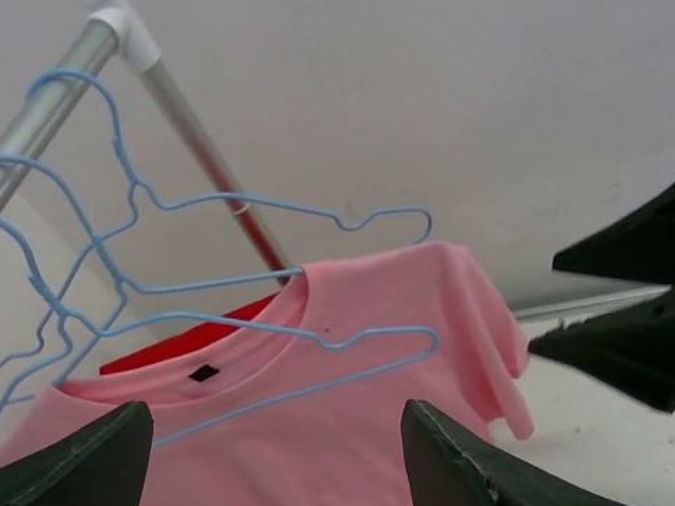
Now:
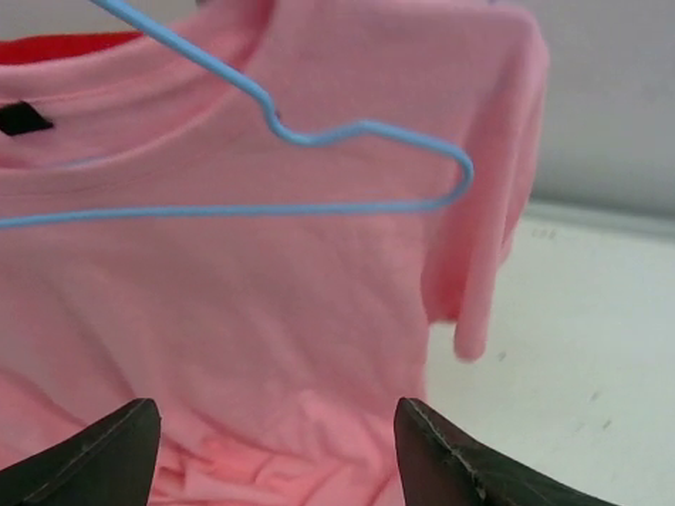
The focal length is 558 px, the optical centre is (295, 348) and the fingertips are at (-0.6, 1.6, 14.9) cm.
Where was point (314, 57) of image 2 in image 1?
[334, 302]
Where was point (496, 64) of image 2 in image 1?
[436, 266]
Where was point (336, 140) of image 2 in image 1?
[355, 342]
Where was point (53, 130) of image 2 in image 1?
[219, 373]
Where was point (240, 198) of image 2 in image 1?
[320, 380]
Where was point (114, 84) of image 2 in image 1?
[244, 343]
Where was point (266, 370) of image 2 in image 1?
[382, 486]
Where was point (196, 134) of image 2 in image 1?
[287, 355]
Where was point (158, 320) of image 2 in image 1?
[297, 466]
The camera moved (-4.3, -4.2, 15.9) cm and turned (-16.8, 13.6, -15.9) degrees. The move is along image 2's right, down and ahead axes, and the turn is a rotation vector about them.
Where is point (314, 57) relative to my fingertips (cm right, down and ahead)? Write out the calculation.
Match in image 1: (334, 302)
Lens distortion: small
Corrected for the turn = (334, 302) rotated by (16.8, -13.6, 15.9) degrees = (236, 123)
Shift in x = 236 - 314 = -78 px
Pixels from centre = 236 - 295 = -59 px
Depth = (focal length * move right - pixels from centre * move ahead) / shift = (558 * (-4.3) - (-59) * 15.9) / (-78) = (-2399.4 - (-938.1)) / (-78) = -1461.3 / (-78) = 18.7 cm
Right of the camera: about 0.7 cm
Down from the camera: about -9.9 cm
From the fingertips = (right, down, depth) - fingertips = (0.7, -9.9, 18.7) - (-0.6, 1.6, 14.9) = (1.3, -11.5, 3.8) cm
Between the fingers? no
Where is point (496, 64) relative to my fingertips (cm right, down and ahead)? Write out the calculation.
Match in image 1: (436, 266)
Lens distortion: small
Corrected for the turn = (436, 266) rotated by (16.8, -13.6, 15.9) degrees = (348, 121)
Shift in x = 348 - 496 = -148 px
Pixels from centre = 348 - 295 = 53 px
Depth = (focal length * move right - pixels from centre * move ahead) / shift = (558 * (-4.3) - 53 * 15.9) / (-148) = (-2399.4 - 842.7) / (-148) = -3242.1 / (-148) = 21.9 cm
Right of the camera: about 8.0 cm
Down from the camera: about -11.3 cm
From the fingertips = (right, down, depth) - fingertips = (8.0, -11.3, 21.9) - (-0.6, 1.6, 14.9) = (8.6, -12.9, 7.0) cm
Between the fingers? no
